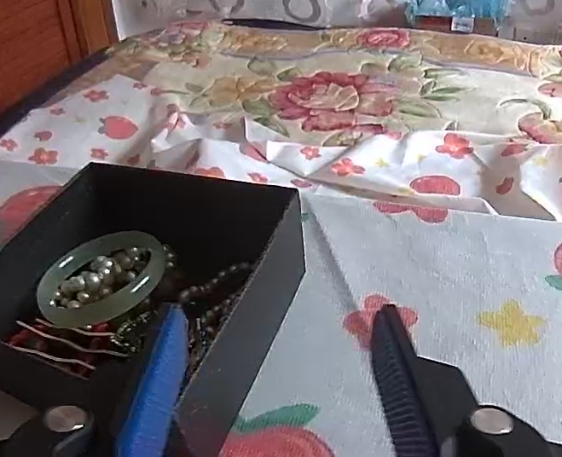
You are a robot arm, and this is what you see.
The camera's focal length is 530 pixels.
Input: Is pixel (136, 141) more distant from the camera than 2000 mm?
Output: No.
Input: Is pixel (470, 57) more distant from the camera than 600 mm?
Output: Yes.
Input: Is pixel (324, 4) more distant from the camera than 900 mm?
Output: Yes.
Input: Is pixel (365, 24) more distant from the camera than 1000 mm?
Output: Yes.
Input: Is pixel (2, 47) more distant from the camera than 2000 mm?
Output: No.
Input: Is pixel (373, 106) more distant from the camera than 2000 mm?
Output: No.
